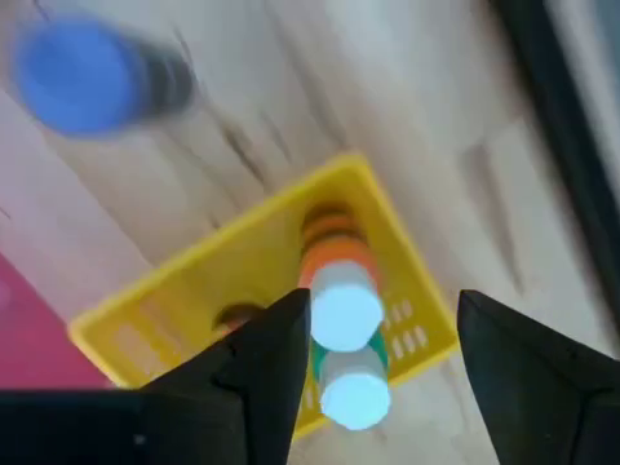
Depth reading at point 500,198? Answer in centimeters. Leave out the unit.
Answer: 23.4
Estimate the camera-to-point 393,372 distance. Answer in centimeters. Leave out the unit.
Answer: 21.9
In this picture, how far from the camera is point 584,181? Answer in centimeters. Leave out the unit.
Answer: 22.0
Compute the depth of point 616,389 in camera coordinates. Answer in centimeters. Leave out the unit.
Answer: 5.4
